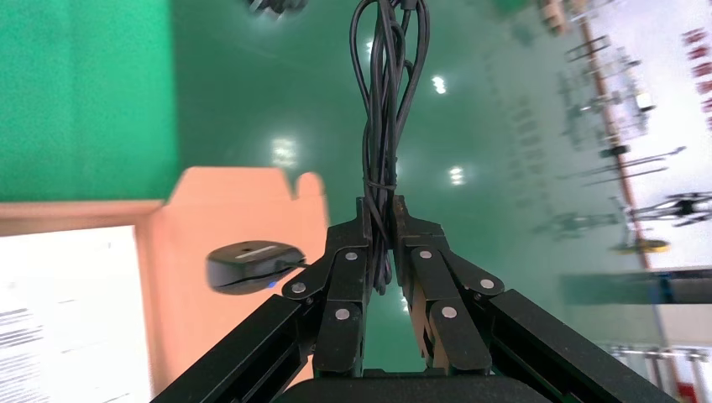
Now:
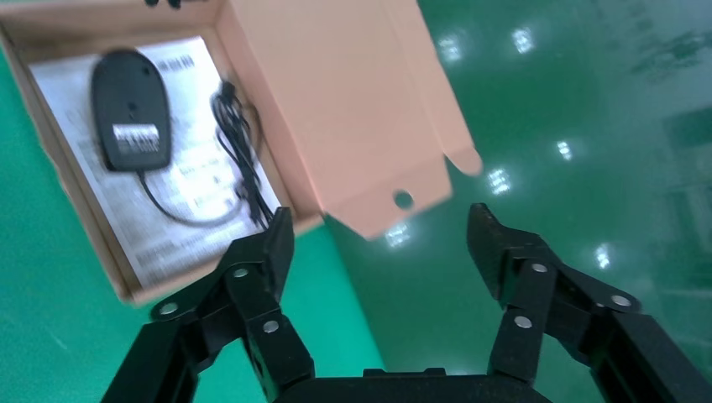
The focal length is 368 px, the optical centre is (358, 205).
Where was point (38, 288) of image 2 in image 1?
out of view
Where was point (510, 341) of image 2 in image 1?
on the gripper
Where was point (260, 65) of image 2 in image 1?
[170, 271]
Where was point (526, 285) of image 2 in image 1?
on the gripper
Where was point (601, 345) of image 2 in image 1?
on the gripper
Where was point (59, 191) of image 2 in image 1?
out of view
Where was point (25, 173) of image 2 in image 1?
out of view
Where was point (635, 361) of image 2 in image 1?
on the gripper
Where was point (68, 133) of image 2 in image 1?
out of view
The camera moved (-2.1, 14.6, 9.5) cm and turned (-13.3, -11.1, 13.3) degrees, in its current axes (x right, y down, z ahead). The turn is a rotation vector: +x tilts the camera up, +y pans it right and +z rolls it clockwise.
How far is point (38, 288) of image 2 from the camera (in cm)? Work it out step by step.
Same point in image 1: out of view, so can't triangulate
Estimated depth ≈ 28.4 cm
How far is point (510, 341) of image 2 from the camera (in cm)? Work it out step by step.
Same point in image 1: it moves with the camera, so can't triangulate
Estimated depth ≈ 8.1 cm
